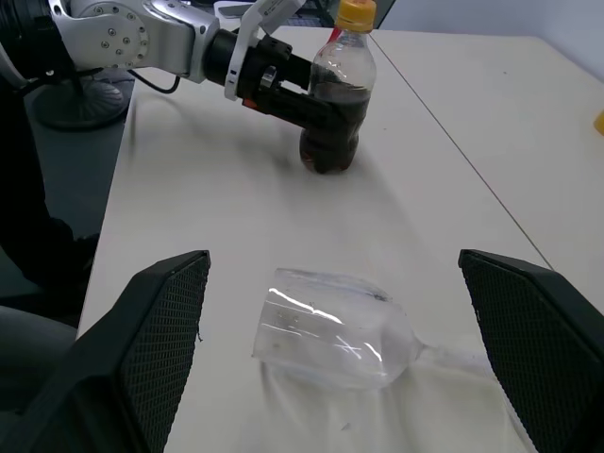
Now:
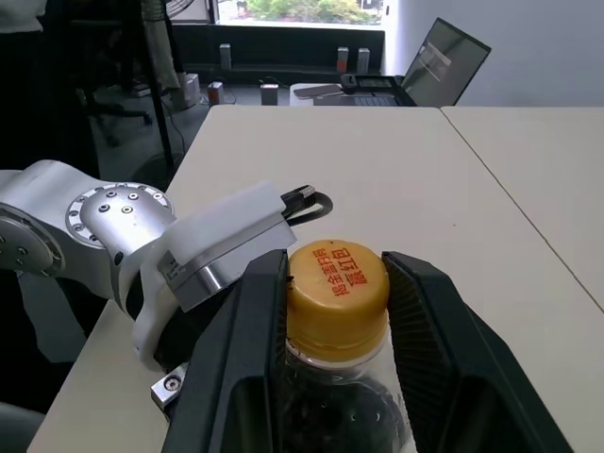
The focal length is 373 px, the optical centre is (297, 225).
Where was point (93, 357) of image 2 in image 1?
[115, 239]
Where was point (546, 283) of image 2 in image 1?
[453, 169]
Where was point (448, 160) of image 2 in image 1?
[379, 78]
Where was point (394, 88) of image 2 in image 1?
[319, 10]
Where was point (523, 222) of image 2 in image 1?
[437, 127]
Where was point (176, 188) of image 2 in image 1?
[139, 103]
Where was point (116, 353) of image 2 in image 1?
[134, 235]
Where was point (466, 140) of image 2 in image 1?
[392, 61]
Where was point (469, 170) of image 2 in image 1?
[396, 86]
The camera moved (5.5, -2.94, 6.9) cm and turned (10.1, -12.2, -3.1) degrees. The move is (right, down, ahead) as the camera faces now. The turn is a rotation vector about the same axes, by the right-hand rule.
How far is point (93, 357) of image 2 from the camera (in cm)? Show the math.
Match in image 1: (115, 239)
Lens distortion: small
With the camera's turn undone = (115, 239) rotated by (-10.1, 12.2, 3.1) degrees = (201, 295)
Shift in x = 201 - 93 = 108 px
Pixels from centre = 201 - 297 = -96 px
Depth = (focal length · move right - pixels from centre · move ahead) / shift = (373 · 5.5 - (-96) · 6.9) / 108 = (2051.5 - (-662.4)) / 108 = 2713.9 / 108 = 25.1 cm
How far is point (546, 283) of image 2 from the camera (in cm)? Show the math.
Match in image 1: (453, 169)
Lens distortion: small
With the camera's turn undone = (453, 169) rotated by (-10.1, 12.2, 3.1) degrees = (557, 244)
Shift in y = 244 - 283 = -39 px
Pixels from centre = 244 - 225 = 19 px
Depth = (focal length · move down - pixels from centre · move ahead) / shift = (373 · (-2.94) - 19 · 6.9) / (-39) = (-1096.62 - 131.1) / (-39) = -1227.72 / (-39) = 31.5 cm
